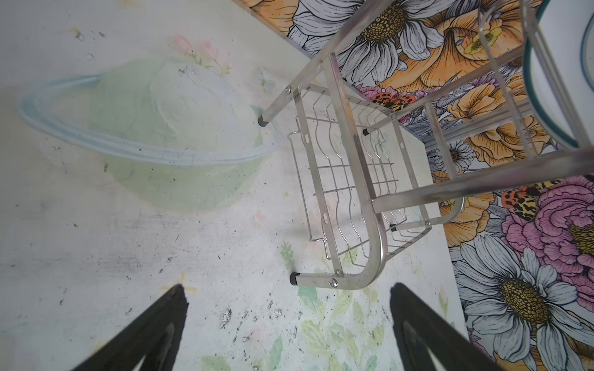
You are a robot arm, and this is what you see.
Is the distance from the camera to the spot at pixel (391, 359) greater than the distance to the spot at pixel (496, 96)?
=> No.
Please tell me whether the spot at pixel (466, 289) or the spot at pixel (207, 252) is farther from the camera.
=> The spot at pixel (466, 289).
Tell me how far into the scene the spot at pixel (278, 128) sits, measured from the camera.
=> Roughly 0.353m.
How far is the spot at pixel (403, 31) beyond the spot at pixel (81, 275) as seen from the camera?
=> Roughly 0.286m.
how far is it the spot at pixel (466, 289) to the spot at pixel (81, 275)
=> Roughly 0.947m.
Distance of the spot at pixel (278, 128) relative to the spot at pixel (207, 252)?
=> Roughly 0.210m.
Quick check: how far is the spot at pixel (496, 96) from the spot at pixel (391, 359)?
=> Roughly 0.753m.
